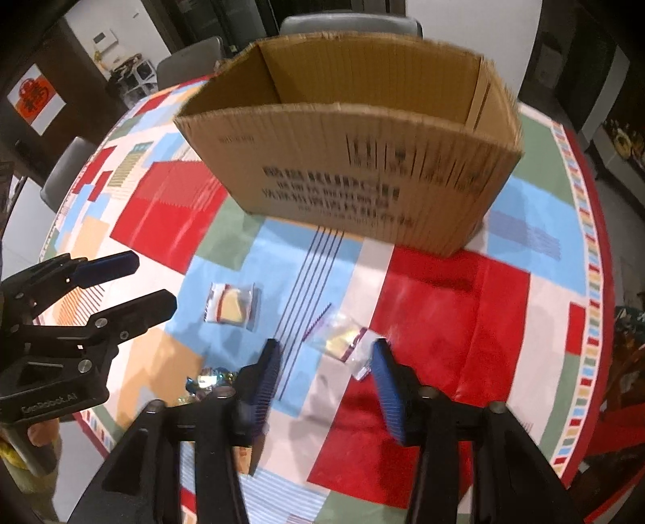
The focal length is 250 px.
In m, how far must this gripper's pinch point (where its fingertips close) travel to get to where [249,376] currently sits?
0.053

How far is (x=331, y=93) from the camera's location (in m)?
0.221

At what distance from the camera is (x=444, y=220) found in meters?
0.159

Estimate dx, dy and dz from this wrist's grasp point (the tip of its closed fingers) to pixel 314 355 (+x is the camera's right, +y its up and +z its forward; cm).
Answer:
(-1.2, -3.3, 8.4)

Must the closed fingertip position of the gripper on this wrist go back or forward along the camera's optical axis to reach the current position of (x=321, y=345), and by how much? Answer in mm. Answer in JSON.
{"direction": "forward", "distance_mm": 85}

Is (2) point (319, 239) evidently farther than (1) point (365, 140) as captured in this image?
Yes

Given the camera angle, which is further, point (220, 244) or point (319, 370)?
point (220, 244)

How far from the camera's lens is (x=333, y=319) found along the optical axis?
220 millimetres

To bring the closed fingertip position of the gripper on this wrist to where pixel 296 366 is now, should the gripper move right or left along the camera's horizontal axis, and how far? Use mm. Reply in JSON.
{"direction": "left", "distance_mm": 28}

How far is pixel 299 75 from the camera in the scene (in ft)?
0.669

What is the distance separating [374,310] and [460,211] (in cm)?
11.4

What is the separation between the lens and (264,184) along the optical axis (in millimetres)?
196

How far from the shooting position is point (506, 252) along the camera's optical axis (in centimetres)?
21.2

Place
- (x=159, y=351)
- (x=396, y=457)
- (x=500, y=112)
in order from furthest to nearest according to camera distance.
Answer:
(x=159, y=351) > (x=396, y=457) > (x=500, y=112)

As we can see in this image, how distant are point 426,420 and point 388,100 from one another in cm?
27.6

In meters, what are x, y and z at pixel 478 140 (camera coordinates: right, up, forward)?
(0.070, 0.063, 0.086)

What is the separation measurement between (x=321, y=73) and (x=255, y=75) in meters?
0.070

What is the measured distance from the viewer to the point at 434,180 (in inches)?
4.95

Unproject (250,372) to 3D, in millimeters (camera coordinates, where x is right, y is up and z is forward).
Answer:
(-29, -36, 88)

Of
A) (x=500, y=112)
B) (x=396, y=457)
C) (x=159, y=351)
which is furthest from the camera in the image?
(x=159, y=351)

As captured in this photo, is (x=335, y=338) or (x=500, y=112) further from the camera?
(x=335, y=338)

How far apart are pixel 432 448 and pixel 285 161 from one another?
173 mm

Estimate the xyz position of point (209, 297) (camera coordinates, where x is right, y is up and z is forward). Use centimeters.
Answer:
(-12.5, -2.1, 24.7)

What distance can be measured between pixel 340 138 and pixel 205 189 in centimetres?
25.7

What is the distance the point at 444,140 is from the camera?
95 millimetres

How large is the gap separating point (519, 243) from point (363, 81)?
240 millimetres

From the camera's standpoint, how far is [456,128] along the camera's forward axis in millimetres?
88
